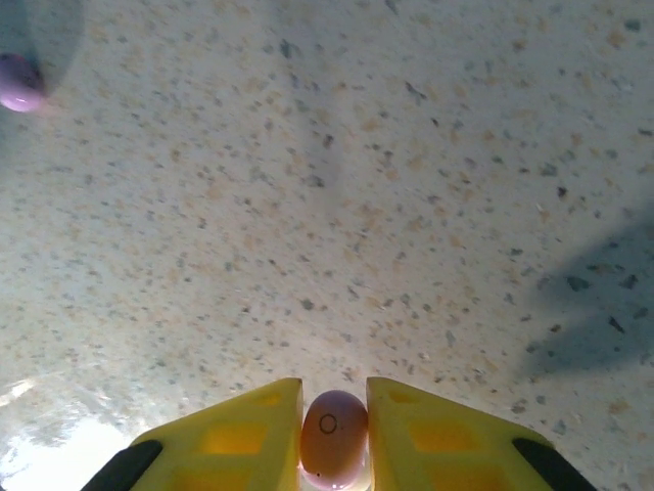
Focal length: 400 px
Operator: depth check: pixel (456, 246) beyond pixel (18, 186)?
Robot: nope
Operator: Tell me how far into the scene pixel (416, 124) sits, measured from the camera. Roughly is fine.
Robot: 10 centimetres
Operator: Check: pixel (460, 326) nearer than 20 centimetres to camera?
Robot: yep
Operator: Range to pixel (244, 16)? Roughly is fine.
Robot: 12 centimetres
